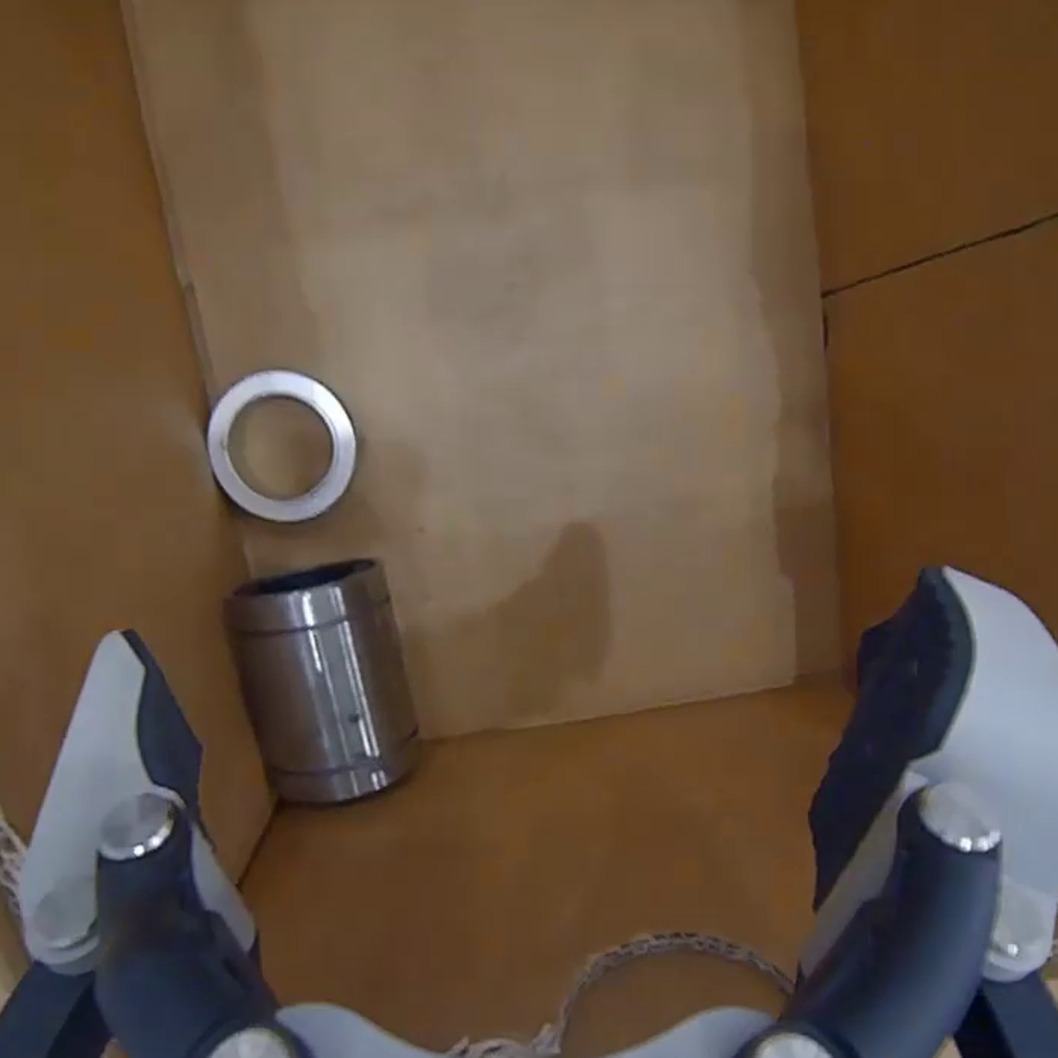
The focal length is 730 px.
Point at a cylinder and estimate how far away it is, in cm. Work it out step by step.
Location: (317, 647)
Edges: (246, 701), (403, 668)
Apparent size = √((403 − 246)² + (701 − 668)²) = 160 px
True size ≈ 4.9 cm
Distance = focal length × true size ÷ apparent size = 730 × 4.9 ÷ 160 = 22.4 cm
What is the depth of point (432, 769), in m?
0.259
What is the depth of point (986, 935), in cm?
6.8
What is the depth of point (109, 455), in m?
0.180
